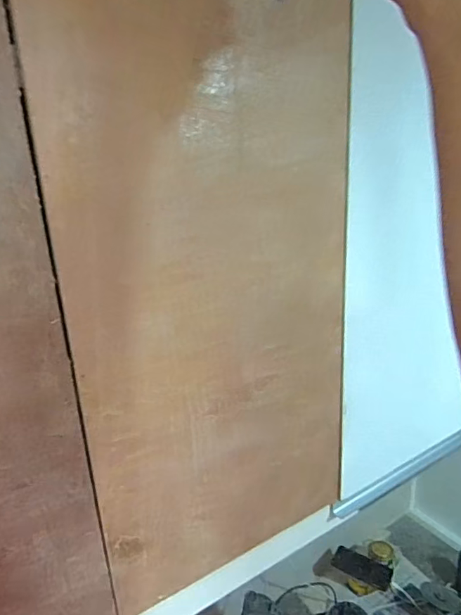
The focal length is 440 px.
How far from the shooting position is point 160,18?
0.402m

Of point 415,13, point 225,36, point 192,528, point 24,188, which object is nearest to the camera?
point 415,13

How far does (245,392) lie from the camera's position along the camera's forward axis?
1.868 ft

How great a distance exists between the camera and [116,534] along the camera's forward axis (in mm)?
516

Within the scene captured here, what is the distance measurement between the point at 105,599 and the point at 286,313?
1.332 ft

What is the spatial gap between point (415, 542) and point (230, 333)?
1350mm

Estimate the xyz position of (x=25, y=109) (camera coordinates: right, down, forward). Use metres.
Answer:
(-0.172, -0.166, 0.370)

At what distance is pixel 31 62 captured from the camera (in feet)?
1.189

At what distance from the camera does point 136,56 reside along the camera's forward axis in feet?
1.315

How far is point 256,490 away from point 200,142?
47.5cm

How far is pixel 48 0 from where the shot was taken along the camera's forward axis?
0.360 meters

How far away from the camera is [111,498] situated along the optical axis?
502 mm

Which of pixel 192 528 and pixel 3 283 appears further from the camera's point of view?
pixel 192 528

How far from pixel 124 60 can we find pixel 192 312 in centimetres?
25.4

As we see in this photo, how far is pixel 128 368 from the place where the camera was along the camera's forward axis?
46.8 centimetres

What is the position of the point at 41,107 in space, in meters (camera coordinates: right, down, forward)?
(-0.160, -0.169, 0.372)

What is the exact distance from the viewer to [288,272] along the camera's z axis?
21.89 inches

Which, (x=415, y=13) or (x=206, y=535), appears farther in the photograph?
(x=206, y=535)

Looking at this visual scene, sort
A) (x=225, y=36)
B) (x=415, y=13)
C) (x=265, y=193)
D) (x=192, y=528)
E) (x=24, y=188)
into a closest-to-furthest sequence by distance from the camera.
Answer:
(x=415, y=13)
(x=24, y=188)
(x=225, y=36)
(x=265, y=193)
(x=192, y=528)

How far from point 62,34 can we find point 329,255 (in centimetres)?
38.3

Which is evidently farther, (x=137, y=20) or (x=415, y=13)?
(x=137, y=20)

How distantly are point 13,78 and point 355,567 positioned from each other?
1.455 m

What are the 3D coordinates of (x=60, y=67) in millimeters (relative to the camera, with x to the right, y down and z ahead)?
(-144, -204, 374)
